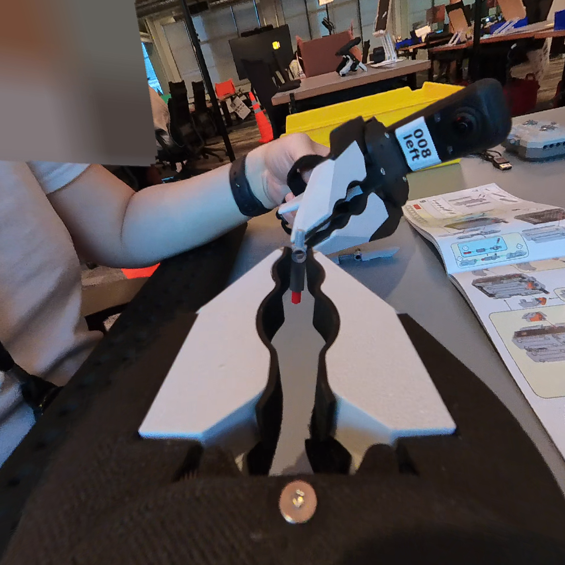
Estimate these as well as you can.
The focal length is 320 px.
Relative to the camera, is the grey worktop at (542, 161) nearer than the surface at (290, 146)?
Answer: No.
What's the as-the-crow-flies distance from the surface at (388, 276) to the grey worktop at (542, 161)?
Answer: 0.330m.
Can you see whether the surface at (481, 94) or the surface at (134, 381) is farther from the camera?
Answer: The surface at (481, 94).
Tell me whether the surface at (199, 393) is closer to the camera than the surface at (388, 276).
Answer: Yes.
